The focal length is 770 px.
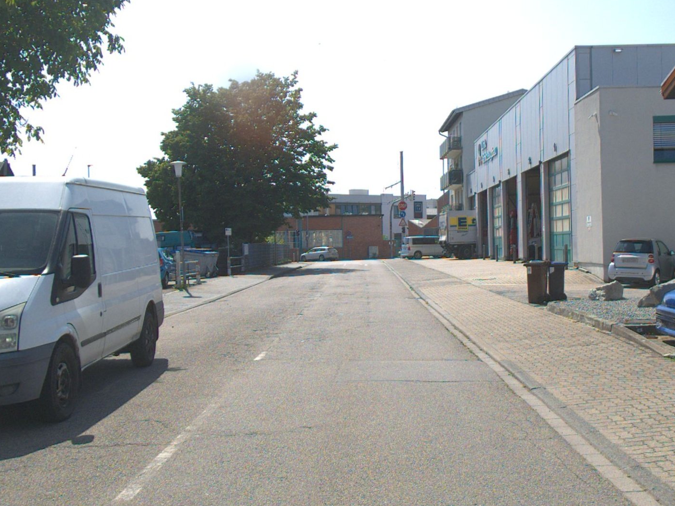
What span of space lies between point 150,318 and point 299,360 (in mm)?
2039

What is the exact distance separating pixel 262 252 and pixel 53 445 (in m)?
46.5

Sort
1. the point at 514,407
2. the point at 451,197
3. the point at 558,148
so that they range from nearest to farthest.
the point at 514,407 < the point at 558,148 < the point at 451,197

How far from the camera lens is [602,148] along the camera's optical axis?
27559 millimetres

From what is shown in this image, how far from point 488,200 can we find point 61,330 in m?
48.2

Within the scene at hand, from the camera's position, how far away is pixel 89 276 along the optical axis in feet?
24.3

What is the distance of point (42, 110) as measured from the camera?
52.5ft

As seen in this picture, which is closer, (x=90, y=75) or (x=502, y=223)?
(x=90, y=75)

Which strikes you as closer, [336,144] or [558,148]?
[558,148]

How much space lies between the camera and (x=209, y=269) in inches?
1530

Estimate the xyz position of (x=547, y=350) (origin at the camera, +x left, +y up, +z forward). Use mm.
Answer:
(-2870, -1275, 10408)

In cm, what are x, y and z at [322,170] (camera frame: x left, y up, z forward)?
(97, 519, 5113)

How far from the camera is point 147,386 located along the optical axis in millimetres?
8983

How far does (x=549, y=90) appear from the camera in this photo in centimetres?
3505

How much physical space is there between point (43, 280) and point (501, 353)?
6.09 metres

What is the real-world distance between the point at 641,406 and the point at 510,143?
129 ft

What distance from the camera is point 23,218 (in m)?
7.86

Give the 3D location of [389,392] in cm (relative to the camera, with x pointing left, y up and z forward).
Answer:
(-55, -141, 817)

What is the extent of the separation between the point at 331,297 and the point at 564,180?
15.6 metres

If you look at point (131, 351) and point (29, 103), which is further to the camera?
point (29, 103)

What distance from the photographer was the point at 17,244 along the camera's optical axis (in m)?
8.65

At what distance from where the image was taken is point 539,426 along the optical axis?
649 centimetres

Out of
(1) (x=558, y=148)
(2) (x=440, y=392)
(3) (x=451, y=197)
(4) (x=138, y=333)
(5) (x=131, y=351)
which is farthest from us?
(3) (x=451, y=197)
